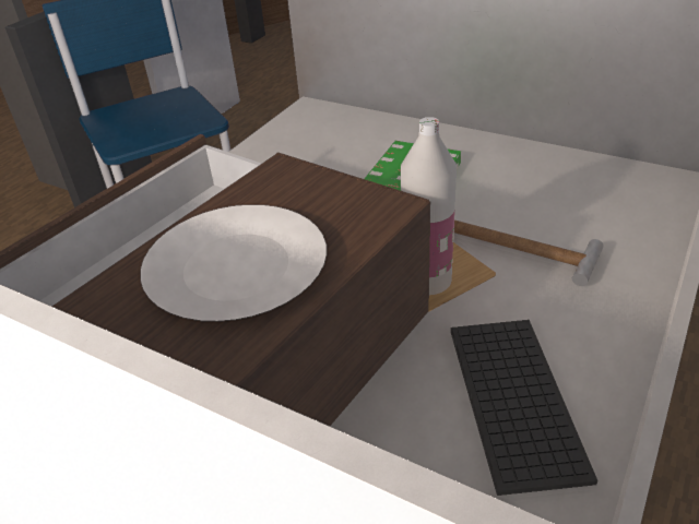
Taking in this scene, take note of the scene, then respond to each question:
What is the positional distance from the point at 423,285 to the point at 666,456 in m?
1.024

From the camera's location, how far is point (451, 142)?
5.190 feet

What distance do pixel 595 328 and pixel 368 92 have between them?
0.915 m

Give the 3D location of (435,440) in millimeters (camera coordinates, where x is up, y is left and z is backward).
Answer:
(-250, -120, -925)

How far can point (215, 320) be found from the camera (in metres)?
0.784

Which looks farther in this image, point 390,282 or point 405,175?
point 405,175

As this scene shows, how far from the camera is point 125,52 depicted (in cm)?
236.5

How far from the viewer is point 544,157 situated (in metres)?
1.501

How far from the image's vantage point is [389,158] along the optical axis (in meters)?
1.479

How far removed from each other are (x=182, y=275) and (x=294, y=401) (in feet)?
0.729

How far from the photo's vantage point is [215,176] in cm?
124.8

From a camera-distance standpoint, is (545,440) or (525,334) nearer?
(545,440)

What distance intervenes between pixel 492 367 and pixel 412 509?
72.1 centimetres

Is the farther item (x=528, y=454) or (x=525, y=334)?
(x=525, y=334)

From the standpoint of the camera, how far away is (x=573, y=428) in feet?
2.984

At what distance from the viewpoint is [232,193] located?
3.405 ft

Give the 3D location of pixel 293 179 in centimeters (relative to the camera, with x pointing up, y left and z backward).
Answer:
(13.2, 9.0, -106.0)
